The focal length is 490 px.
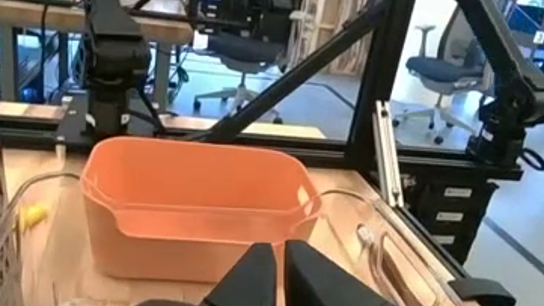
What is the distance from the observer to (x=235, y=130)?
66.6 cm

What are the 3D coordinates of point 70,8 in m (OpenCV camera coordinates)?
(-0.731, -0.523, 1.742)

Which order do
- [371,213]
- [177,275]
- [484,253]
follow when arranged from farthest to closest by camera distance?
[484,253], [371,213], [177,275]

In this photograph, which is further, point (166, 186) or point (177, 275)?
point (166, 186)

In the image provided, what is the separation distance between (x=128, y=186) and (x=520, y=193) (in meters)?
3.116

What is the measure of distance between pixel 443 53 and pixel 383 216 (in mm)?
3570

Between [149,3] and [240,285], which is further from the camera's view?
[149,3]

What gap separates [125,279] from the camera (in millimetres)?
401

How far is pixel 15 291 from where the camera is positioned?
306 mm

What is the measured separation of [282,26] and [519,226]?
1.627 metres

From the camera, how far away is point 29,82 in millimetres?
2035

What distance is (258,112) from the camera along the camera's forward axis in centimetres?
65.9

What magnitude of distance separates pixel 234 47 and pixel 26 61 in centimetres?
115.9

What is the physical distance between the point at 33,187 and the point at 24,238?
0.341 ft

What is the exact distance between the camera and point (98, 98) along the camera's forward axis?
61.4cm

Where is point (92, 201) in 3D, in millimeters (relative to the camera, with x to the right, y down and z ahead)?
(-142, 38, 375)

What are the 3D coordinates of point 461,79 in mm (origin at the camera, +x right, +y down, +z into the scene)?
(1396, -541, 3738)

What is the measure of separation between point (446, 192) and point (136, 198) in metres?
0.493

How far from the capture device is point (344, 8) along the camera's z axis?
4496 mm

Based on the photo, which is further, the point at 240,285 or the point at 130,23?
the point at 130,23

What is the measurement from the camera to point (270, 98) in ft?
2.164

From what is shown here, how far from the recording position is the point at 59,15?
1.667 m

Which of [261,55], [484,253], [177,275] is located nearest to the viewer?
[177,275]
